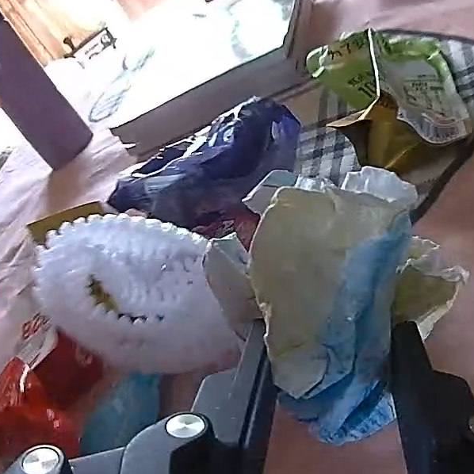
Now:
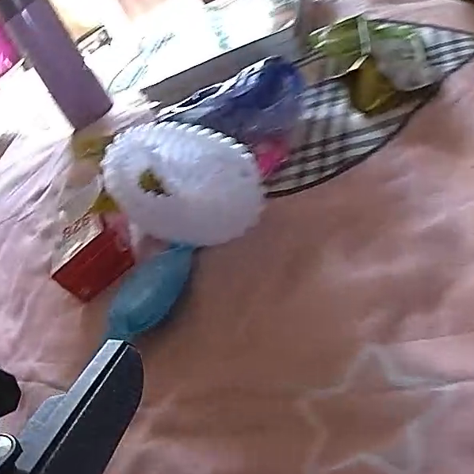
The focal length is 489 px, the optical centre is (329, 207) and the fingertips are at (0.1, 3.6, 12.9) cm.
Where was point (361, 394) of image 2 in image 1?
out of view
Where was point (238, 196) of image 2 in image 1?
[209, 319]
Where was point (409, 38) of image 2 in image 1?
[432, 58]
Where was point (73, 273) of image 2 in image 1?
[35, 385]
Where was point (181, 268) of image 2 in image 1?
[147, 407]
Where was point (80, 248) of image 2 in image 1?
[38, 359]
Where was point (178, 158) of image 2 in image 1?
[131, 262]
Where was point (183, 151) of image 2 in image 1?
[137, 252]
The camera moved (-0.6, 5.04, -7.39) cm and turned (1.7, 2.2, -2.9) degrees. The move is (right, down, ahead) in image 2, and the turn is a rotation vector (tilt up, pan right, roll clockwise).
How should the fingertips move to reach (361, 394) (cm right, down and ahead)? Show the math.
Same point in image 1: out of view, so can't triangulate
Depth by eye ≈ 16.9 cm
Right of the camera ≈ 1.2 cm
Down from the camera ≈ 6.8 cm
Offset = (right, down, depth) − fingertips = (1.2, 6.8, 16.9) − (0.1, 3.6, 12.9) = (1.1, 3.2, 4.0) cm
Between the fingers? no
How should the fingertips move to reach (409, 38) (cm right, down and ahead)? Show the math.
Same point in image 1: (432, 58)
Lens distortion: too large to triangulate
Depth by eye ≈ 33.4 cm
Right of the camera ≈ 5.8 cm
Down from the camera ≈ -12.2 cm
Offset = (right, down, depth) − fingertips = (5.8, -12.2, 33.4) − (0.1, 3.6, 12.9) = (5.7, -15.8, 20.5) cm
Between the fingers? no
